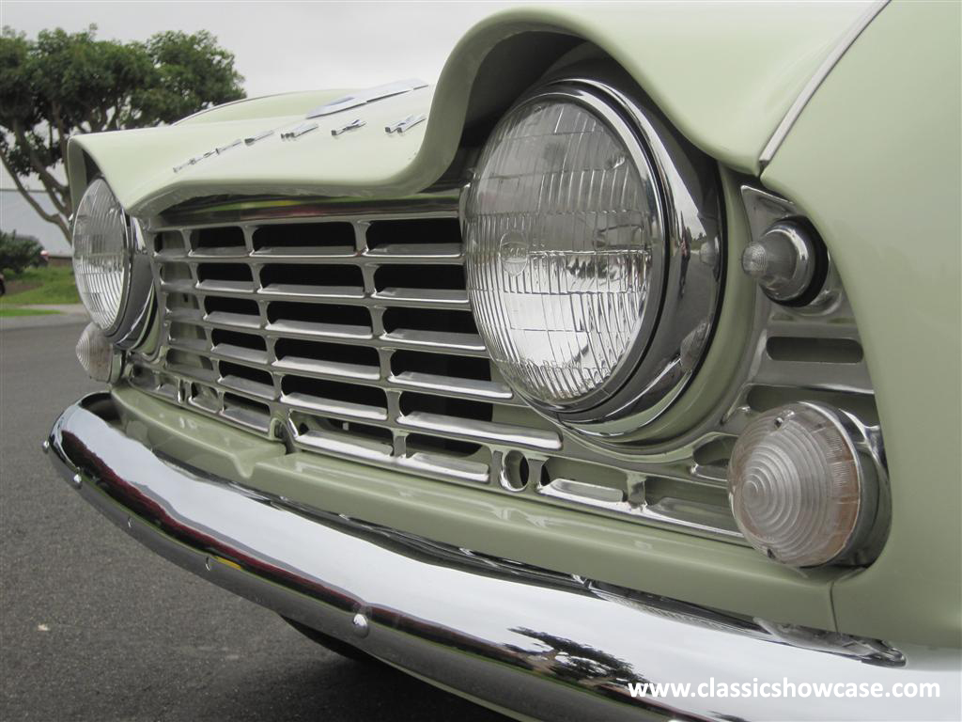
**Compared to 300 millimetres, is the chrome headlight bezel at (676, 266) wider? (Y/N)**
N

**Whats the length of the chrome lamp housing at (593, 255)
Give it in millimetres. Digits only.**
212

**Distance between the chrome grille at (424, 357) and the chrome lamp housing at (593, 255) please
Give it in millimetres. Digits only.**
291

